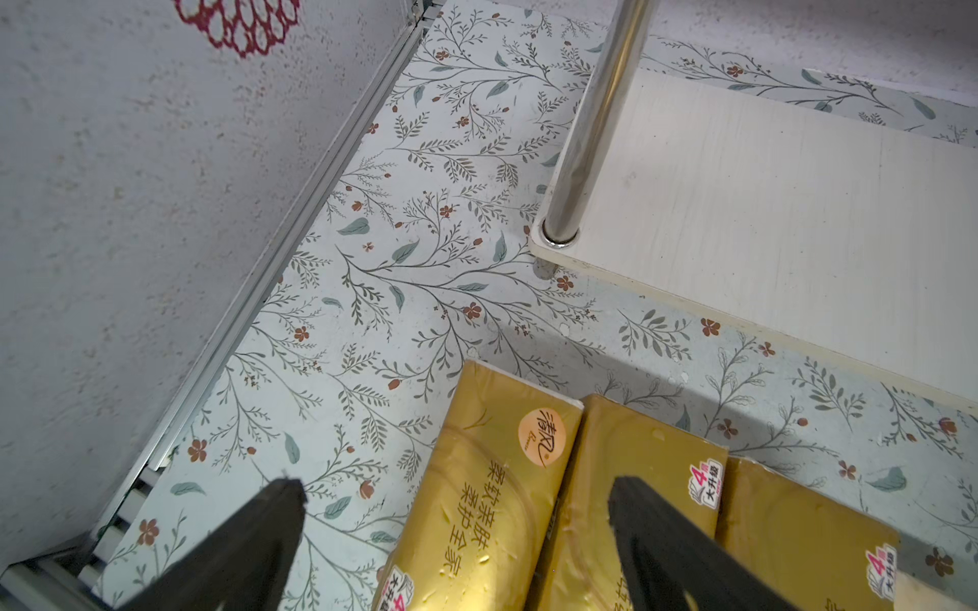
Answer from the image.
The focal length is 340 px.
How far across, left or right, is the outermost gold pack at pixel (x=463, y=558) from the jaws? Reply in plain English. Taken left-right from the claw, the outermost gold pack at pixel (x=463, y=558) is located 0.1 cm to the left.
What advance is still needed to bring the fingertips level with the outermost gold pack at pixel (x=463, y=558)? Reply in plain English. To be level with the outermost gold pack at pixel (x=463, y=558), the gripper must still advance 4.6 cm.
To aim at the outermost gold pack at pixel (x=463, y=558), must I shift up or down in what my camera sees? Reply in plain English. Seen from the hand camera, aiming at the outermost gold pack at pixel (x=463, y=558) calls for a shift down.
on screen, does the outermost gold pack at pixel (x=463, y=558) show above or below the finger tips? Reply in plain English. The outermost gold pack at pixel (x=463, y=558) appears below the finger tips in the picture.
